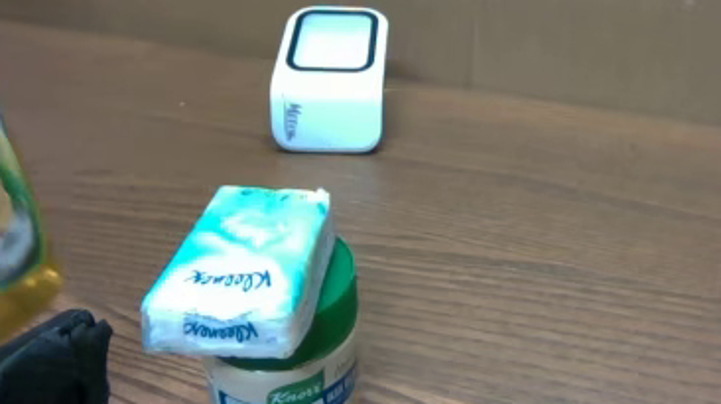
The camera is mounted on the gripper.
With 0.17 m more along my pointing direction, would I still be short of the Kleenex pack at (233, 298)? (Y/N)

N

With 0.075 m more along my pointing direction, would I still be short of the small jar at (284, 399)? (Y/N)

Y

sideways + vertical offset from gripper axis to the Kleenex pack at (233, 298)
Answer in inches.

2.8 in to the left, 2.9 in down

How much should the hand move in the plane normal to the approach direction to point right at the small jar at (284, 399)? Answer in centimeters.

6.3 cm to the left, 13.5 cm down

